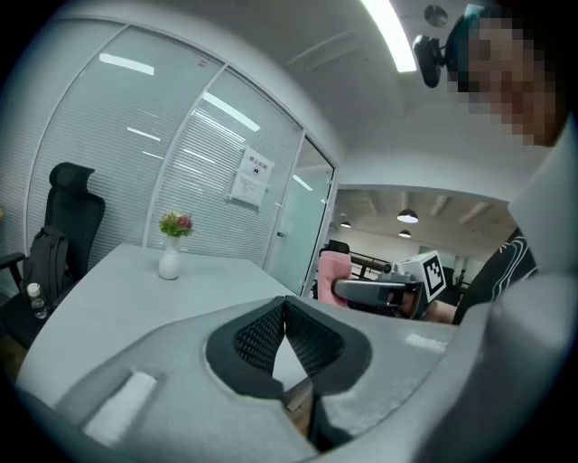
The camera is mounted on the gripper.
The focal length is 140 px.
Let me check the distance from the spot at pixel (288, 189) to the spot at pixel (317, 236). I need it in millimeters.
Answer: 995 mm
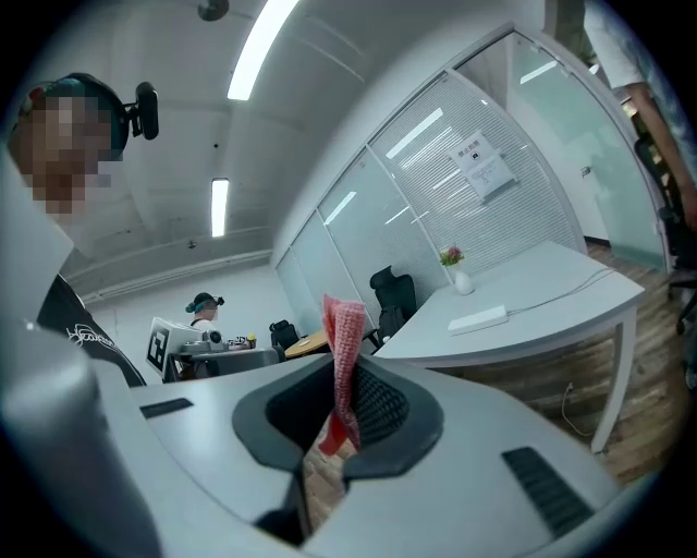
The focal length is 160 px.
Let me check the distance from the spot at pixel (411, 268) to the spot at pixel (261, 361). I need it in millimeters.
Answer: 1673 mm
